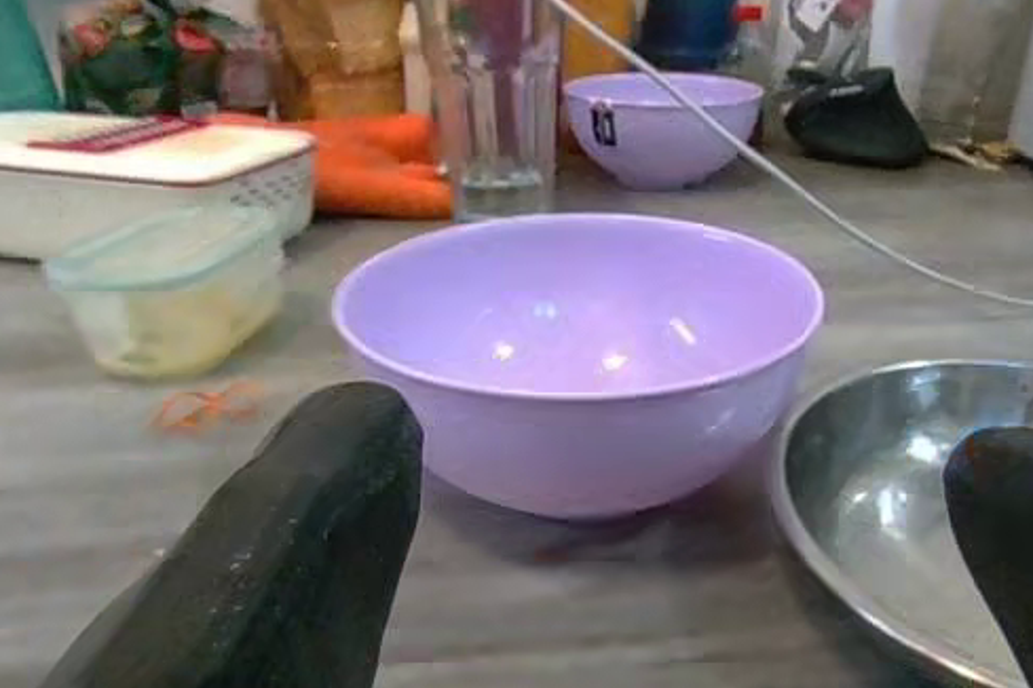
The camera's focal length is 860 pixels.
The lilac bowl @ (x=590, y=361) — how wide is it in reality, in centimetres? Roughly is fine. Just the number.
11

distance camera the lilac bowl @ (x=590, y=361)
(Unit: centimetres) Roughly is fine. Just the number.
30

